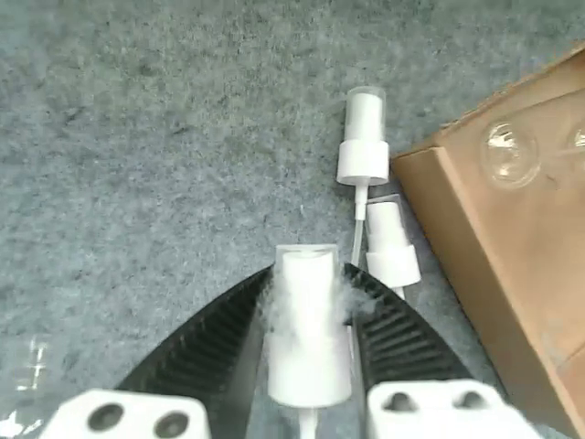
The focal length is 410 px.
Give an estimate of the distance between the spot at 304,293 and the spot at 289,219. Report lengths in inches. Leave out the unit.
3.4
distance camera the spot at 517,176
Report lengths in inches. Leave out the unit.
9.5
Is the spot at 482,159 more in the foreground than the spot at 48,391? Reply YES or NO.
NO.
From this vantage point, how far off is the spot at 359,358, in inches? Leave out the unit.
3.7
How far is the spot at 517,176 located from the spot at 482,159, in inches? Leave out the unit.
1.1
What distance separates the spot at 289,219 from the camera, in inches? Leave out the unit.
7.8
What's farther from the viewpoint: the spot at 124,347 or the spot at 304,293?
spot at 124,347
